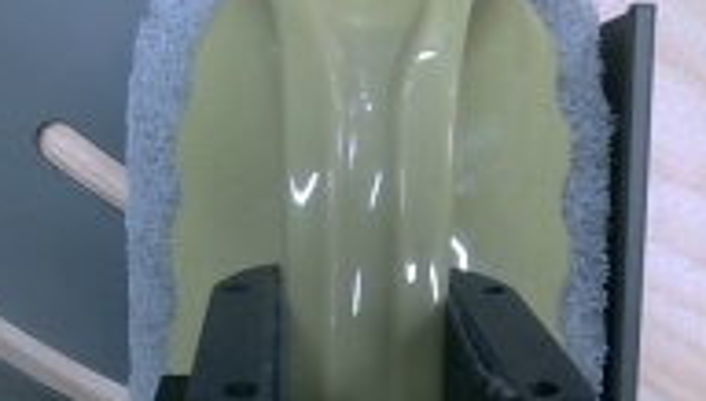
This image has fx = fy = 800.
Input: Any idea how far the raised ridge handle at (x=365, y=215) is from the surface at (x=446, y=204)? I need it in m. Round it.
Output: 0.01 m
Input: whether the surface at (x=476, y=112) is farther from the viewer than the surface at (x=42, y=222)
a) Yes
b) No
Output: b
Input: What's the camera depth reading for the raised ridge handle at (x=365, y=215)?
a) 0.35 m
b) 0.09 m
c) 0.05 m
d) 0.18 m
Output: b
